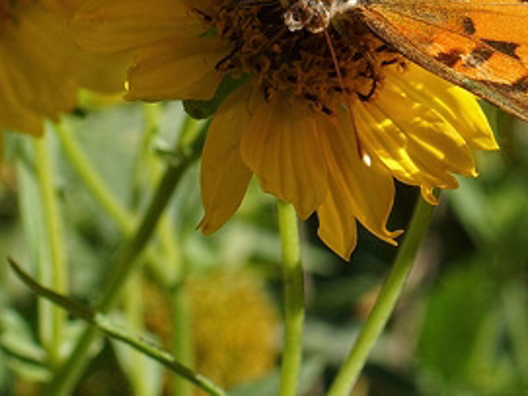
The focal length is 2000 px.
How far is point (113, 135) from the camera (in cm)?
19.7
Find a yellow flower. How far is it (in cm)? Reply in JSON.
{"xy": [275, 71], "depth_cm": 14.7}
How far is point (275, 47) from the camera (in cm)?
14.7
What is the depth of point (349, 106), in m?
0.149
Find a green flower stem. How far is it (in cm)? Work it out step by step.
Pixel: (53, 246)
Edge pixels: (47, 129), (55, 363)
Size in pixels = sqrt((55 - 47)^2 + (363 - 129)^2) = 234 px
Real size ≈ 1.8 cm
Depth = focal length * real size / size in pixels = 2000 * 1.8 / 234 = 15.4 cm
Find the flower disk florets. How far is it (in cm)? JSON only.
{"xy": [279, 45], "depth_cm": 14.8}
